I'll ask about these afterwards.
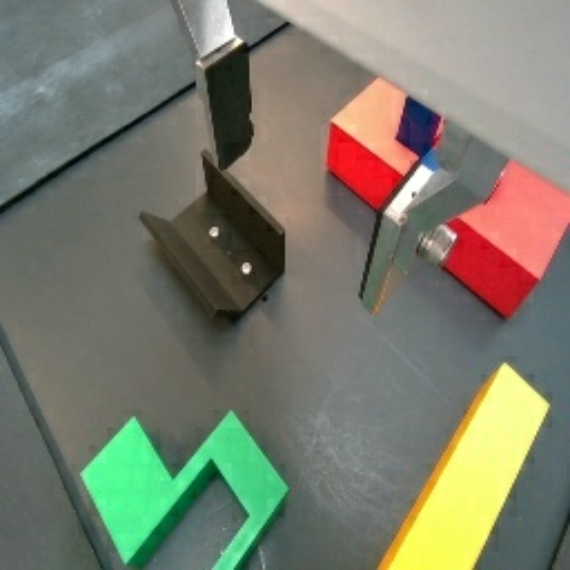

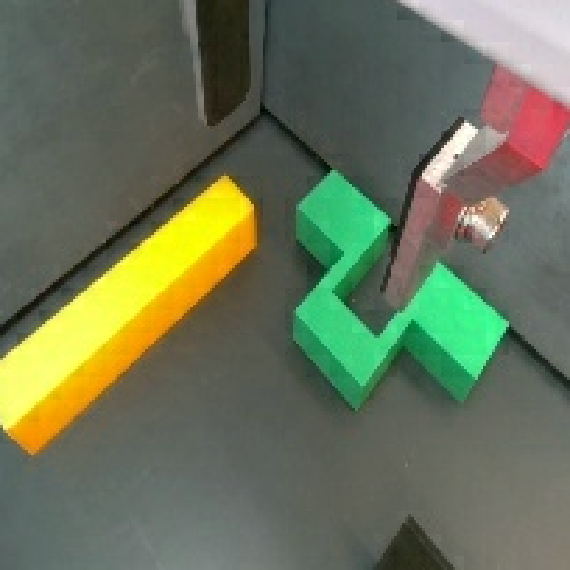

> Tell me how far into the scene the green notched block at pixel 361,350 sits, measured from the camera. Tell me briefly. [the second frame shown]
Close to 29.3 centimeters.
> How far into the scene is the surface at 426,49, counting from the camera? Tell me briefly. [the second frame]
Around 29.0 centimeters.
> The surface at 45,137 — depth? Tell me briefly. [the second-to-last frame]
Somewhere near 44.1 centimeters.
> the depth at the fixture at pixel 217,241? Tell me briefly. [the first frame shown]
The depth is 37.1 centimeters.
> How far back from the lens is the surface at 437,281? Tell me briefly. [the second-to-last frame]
Somewhere near 35.7 centimeters.
